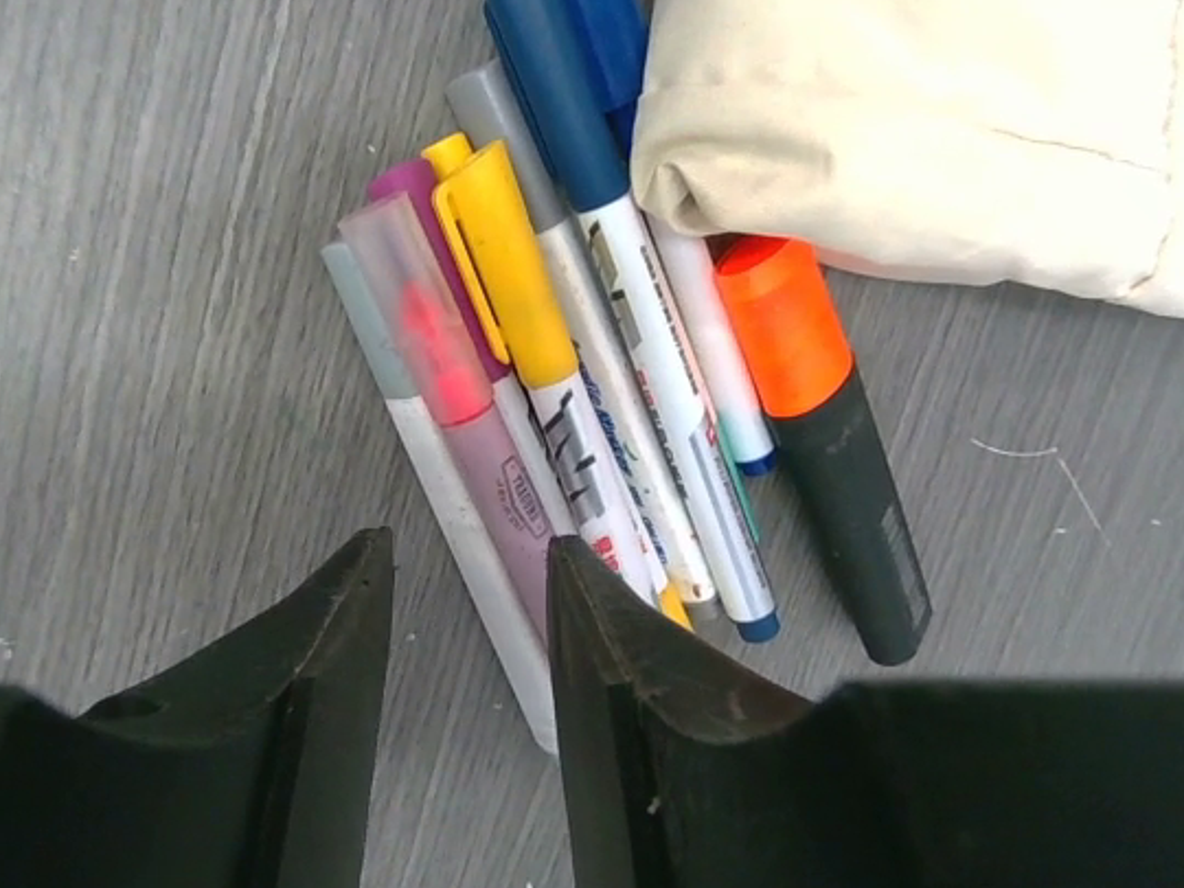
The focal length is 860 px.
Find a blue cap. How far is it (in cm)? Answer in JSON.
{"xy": [527, 16], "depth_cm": 13.9}
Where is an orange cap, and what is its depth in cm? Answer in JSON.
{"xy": [786, 323], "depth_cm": 16.7}
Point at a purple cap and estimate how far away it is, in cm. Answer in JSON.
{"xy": [411, 176], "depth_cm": 14.6}
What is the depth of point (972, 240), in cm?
14.0
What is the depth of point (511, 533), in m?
0.164
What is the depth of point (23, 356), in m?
0.147
